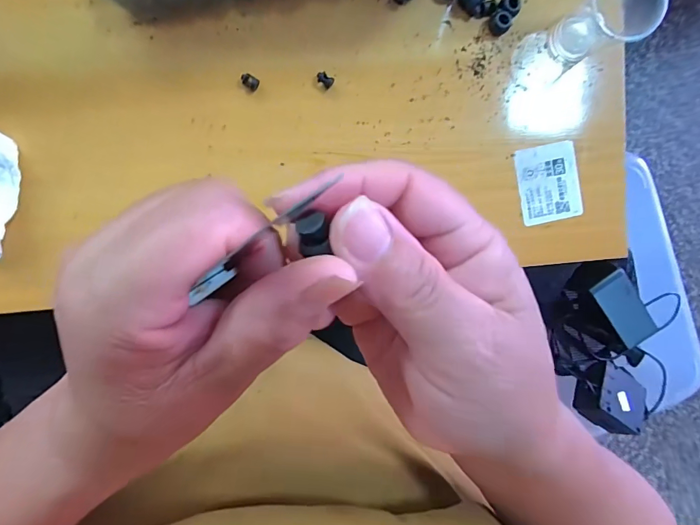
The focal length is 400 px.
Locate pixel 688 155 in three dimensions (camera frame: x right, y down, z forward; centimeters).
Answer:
(72.7, -23.0, 86.7)

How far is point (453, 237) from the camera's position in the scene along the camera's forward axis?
0.12m

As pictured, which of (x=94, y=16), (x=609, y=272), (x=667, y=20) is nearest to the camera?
(x=94, y=16)

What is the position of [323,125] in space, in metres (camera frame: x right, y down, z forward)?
(-0.020, -0.103, 0.297)

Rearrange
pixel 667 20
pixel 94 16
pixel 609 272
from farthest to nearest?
pixel 667 20 → pixel 609 272 → pixel 94 16

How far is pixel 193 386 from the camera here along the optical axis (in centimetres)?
11.7

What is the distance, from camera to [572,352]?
0.58 meters

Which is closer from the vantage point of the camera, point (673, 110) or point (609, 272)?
point (609, 272)

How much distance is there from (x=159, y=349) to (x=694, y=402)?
1.20 metres

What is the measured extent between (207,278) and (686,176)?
108.6 centimetres

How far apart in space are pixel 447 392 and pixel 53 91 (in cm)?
33.6

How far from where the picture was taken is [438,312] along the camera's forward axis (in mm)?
111

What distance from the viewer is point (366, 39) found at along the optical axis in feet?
0.97

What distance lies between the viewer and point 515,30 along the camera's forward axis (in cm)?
30.4

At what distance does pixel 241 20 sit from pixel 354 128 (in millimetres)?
111

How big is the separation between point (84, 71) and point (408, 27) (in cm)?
23.8

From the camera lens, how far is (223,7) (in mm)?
281

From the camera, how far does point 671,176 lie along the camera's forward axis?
0.87 metres

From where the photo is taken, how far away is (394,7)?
0.29m

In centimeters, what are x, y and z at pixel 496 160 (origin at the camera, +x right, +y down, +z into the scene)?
(11.5, -7.9, 31.3)

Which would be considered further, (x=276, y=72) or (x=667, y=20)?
(x=667, y=20)

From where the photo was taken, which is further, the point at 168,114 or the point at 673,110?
the point at 673,110
